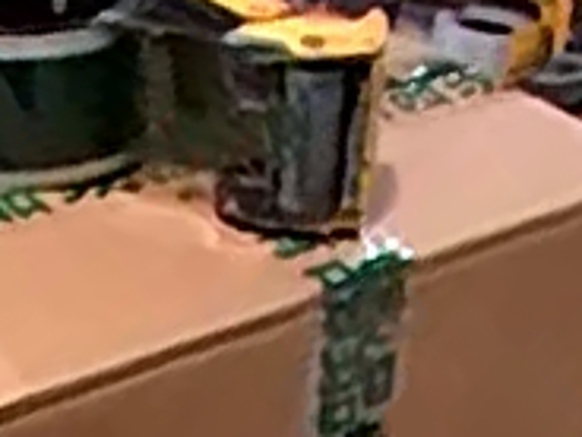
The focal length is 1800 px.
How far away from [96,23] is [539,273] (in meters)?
0.269

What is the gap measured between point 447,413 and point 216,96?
0.948ft

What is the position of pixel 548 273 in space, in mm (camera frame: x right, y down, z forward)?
(112, 24, 777)

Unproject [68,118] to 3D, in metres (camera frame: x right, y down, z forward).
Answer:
(-0.077, -0.034, 0.621)

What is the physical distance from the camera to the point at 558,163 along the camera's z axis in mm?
749

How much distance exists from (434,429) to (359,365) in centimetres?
25.3

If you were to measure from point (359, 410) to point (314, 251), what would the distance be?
6.3 centimetres

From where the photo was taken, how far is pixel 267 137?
23.06 inches

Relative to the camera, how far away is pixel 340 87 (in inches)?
22.92

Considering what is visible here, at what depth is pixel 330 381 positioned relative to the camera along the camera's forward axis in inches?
23.33

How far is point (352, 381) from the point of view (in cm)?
59.8

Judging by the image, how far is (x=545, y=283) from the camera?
2.558 feet

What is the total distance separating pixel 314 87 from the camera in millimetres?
574

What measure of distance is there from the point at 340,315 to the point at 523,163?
0.677 ft

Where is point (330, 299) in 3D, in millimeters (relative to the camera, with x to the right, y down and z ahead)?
(13, 26, 578)

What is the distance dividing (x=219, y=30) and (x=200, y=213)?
61 millimetres

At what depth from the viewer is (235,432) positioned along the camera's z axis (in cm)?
58.9

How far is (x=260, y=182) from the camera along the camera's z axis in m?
0.592
